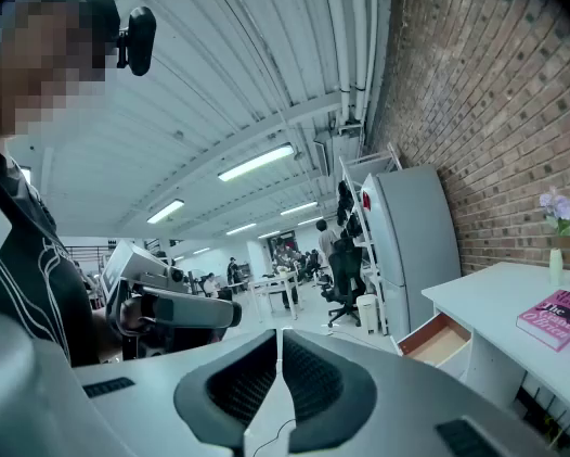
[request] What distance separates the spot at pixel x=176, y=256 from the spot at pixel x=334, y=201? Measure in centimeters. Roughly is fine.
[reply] 477
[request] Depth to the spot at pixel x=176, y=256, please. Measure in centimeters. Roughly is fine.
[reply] 424
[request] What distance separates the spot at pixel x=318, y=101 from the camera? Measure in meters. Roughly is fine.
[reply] 1.90
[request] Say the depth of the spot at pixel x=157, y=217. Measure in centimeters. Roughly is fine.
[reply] 301
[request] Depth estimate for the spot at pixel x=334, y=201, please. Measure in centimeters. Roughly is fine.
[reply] 422
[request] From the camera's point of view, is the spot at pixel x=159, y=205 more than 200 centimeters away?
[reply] yes
